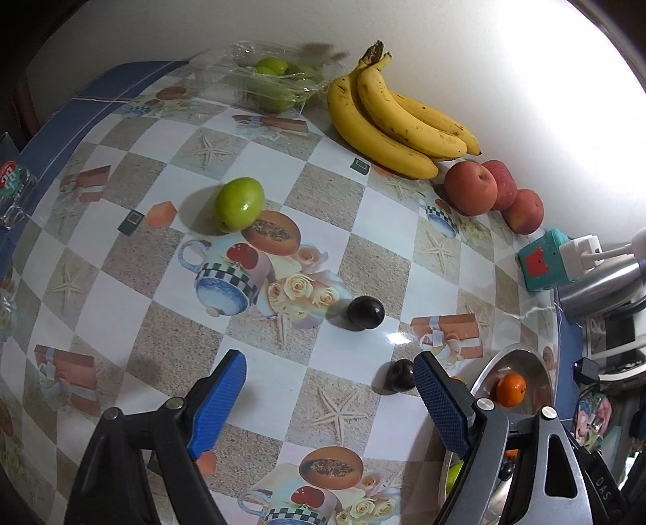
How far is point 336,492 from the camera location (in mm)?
149

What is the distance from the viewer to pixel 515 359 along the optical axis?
0.22 m

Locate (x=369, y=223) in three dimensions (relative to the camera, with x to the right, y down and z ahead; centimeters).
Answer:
(4.1, -5.9, 23.3)

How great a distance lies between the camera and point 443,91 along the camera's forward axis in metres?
0.26

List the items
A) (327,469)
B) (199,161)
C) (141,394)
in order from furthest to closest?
(199,161) > (327,469) > (141,394)

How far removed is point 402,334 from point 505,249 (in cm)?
24.3

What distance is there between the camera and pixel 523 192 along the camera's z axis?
0.29 metres

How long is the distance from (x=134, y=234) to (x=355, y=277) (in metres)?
0.20

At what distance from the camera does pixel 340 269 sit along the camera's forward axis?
212mm

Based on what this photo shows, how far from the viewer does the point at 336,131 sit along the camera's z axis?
0.27 meters

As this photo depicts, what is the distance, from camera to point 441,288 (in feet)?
0.78

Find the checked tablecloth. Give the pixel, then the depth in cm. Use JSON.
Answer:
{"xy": [121, 258], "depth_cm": 15.8}

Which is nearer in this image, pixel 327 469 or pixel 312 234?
pixel 327 469

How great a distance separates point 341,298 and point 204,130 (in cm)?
23.9

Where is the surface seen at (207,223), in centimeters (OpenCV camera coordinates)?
(-10.3, -5.2, 19.1)

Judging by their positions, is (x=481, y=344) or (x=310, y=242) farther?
(x=481, y=344)

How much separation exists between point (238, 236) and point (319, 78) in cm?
25.5

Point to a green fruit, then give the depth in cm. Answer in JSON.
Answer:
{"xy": [240, 203], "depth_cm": 16.9}

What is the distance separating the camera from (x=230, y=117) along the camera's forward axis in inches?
9.18
